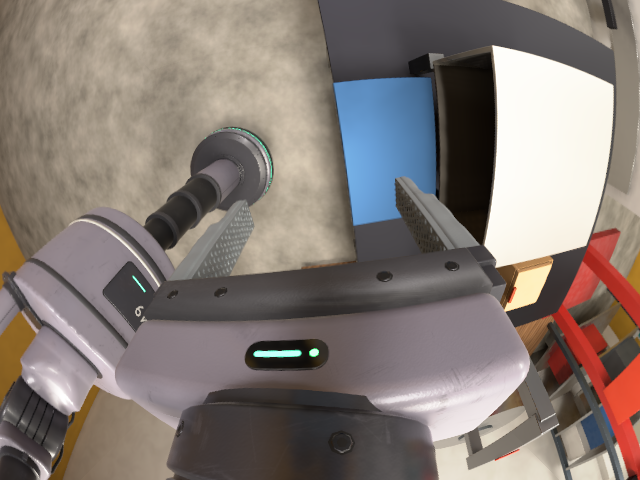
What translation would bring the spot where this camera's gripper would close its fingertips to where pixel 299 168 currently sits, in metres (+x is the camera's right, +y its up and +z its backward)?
(-0.116, 0.374, -1.184)

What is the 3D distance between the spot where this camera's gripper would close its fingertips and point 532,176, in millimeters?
284

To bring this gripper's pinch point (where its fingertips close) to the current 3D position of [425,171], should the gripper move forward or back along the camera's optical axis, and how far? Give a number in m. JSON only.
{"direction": "forward", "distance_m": 0.236}

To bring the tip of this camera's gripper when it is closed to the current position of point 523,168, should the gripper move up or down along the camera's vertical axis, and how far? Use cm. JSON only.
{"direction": "up", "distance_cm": 6.1}

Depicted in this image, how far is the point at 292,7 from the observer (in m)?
0.887

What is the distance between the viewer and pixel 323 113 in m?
1.202

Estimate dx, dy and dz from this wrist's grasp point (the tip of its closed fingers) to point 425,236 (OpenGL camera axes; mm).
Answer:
(51, -26, 67)

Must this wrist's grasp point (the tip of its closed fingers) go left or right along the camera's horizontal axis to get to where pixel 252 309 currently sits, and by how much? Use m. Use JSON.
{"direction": "left", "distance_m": 0.020}

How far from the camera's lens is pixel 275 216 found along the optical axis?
153.0cm

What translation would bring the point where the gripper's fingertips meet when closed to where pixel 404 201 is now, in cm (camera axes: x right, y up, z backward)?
(5.3, -0.3, 3.2)

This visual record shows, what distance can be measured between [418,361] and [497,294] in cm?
5.0

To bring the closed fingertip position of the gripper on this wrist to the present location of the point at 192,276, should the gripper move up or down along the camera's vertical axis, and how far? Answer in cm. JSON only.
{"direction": "down", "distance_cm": 4.5}

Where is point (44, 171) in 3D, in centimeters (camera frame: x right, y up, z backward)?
(-268.7, 66.8, -130.0)

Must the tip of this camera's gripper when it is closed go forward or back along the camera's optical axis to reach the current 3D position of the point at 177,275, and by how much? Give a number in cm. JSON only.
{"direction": "back", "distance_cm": 7.7}

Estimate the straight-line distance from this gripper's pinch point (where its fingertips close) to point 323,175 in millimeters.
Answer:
1248

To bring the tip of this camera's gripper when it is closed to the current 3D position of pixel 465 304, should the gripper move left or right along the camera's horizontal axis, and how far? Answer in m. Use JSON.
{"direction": "right", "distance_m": 0.034}

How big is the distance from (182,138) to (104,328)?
1.346 meters

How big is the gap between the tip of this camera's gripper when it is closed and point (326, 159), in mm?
1226

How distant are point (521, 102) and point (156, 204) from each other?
6.254 ft

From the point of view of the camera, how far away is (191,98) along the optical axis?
114.3 cm
